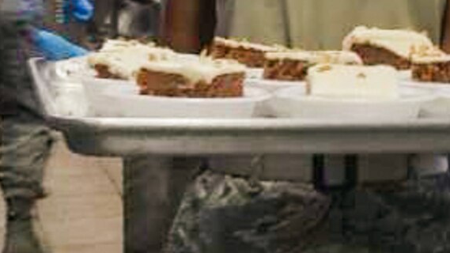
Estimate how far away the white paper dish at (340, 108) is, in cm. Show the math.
Edge pixels: (262, 107), (418, 114)
True size: about 14.1 cm
Size in the image = sqrt((418 - 262)^2 + (114 - 107)^2) = 156 px
Focal length: about 1410 px
Depth = focal length * true size / size in the image = 1410 * 14.1 / 156 = 127.4 cm
